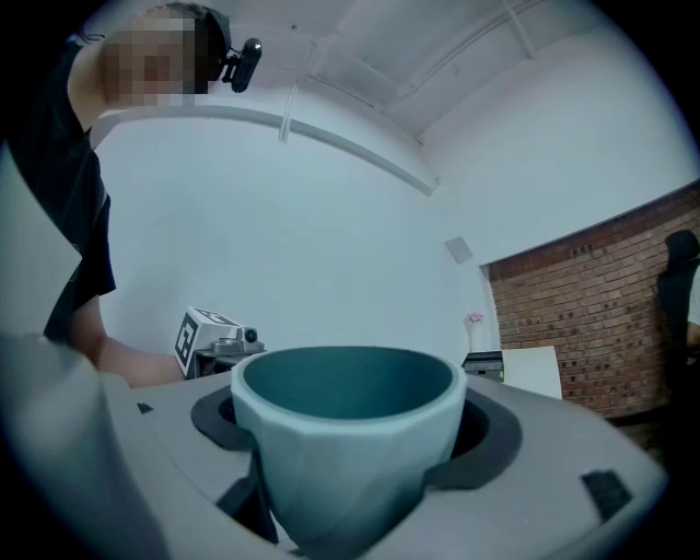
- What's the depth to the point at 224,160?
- 0.476 metres
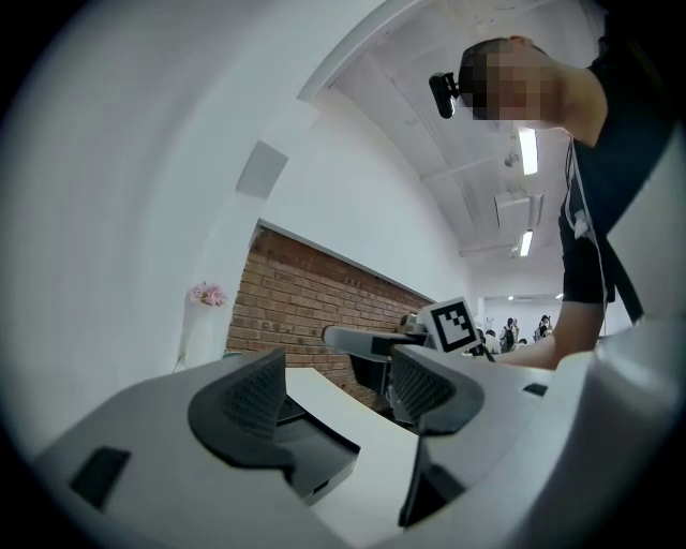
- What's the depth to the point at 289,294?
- 0.849 metres
